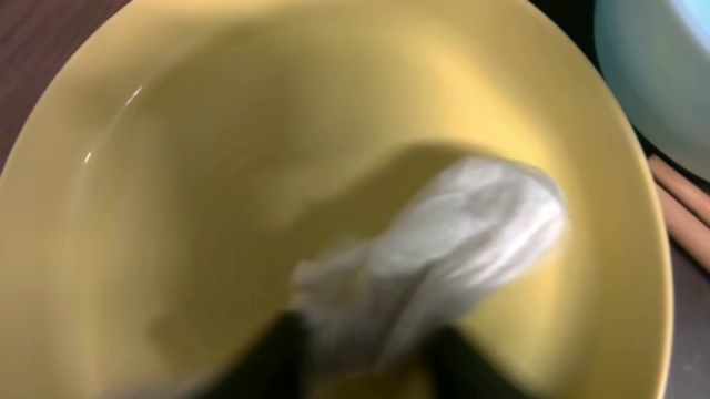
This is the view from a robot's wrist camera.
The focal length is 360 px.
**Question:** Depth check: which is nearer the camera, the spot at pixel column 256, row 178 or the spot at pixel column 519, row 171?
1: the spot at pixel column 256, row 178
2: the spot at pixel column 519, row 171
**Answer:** 2

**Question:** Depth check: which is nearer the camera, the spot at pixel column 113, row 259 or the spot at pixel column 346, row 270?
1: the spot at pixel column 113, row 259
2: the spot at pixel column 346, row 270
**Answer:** 2

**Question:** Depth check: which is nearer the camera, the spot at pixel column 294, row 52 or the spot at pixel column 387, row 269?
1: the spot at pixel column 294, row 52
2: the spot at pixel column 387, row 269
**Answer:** 2

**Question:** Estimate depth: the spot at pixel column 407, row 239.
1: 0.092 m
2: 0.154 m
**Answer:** 1

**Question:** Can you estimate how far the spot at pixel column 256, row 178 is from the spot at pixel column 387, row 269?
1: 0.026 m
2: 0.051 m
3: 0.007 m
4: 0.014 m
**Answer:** 2

